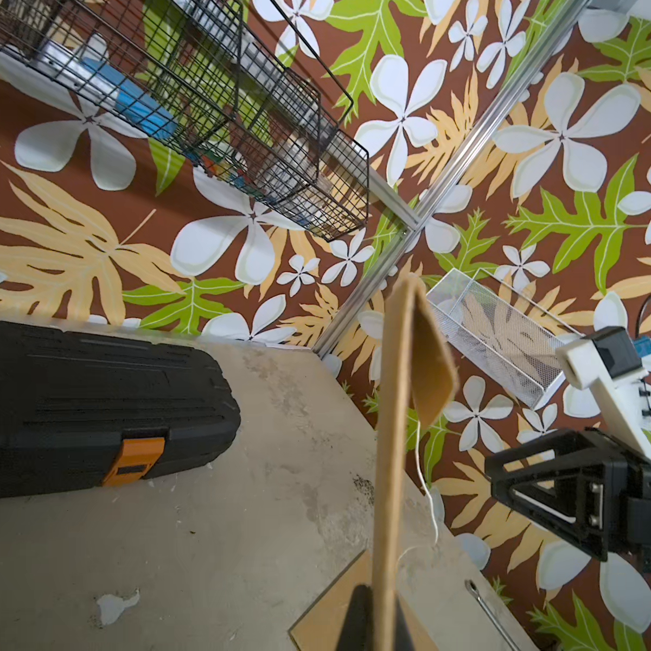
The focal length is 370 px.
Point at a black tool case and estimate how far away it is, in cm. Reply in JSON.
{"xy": [51, 410], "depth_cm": 28.9}
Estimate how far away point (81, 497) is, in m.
0.318
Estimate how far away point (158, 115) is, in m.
0.295
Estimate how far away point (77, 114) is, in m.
0.368
